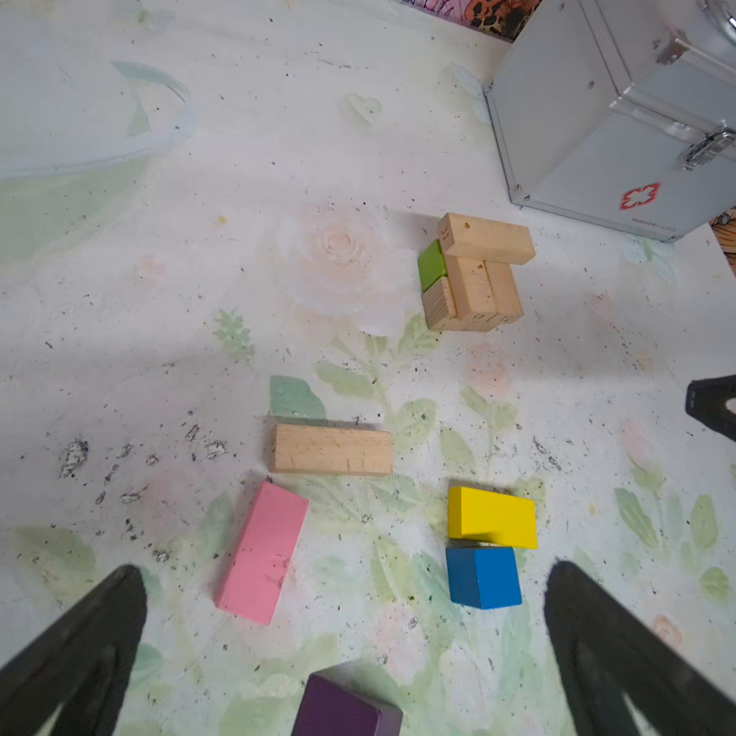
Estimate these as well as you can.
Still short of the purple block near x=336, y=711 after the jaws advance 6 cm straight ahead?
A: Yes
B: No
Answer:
B
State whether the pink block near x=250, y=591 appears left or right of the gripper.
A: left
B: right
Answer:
A
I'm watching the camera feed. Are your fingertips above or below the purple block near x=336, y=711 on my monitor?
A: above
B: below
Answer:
A
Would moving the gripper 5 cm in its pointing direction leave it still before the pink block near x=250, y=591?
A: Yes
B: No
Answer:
A
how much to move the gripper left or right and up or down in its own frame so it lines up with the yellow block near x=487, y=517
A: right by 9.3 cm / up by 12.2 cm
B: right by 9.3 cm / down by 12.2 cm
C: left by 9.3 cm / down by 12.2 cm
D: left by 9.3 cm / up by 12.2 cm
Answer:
B
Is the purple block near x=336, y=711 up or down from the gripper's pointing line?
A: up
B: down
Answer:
B
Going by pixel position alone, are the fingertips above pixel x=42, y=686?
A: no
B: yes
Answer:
B
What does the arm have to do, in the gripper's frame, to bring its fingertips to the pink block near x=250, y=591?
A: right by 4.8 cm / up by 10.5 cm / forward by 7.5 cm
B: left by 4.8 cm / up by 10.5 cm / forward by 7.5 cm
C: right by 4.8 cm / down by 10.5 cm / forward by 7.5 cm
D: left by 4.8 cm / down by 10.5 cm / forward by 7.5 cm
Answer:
D
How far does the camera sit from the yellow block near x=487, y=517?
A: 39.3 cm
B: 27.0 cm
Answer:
B
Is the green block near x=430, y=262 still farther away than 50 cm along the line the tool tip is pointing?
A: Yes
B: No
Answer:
B
